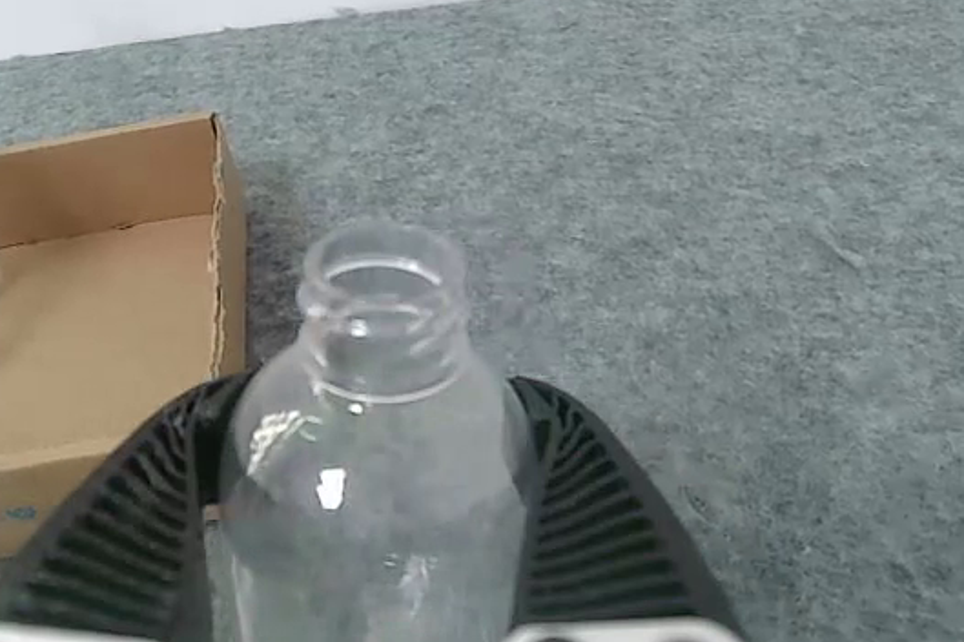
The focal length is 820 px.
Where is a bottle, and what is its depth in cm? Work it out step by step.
Location: (374, 473)
Opposite edges: (226, 443), (529, 443)
Apparent size = 529 - 226 = 303 px
True size ≈ 4.0 cm
Depth = focal length · true size / apparent size = 820 · 4.0 / 303 = 10.8 cm
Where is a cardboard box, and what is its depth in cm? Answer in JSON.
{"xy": [115, 236], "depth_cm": 38.8}
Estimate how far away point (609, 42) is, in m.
0.440
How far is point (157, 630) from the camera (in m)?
0.080
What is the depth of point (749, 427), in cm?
27.7
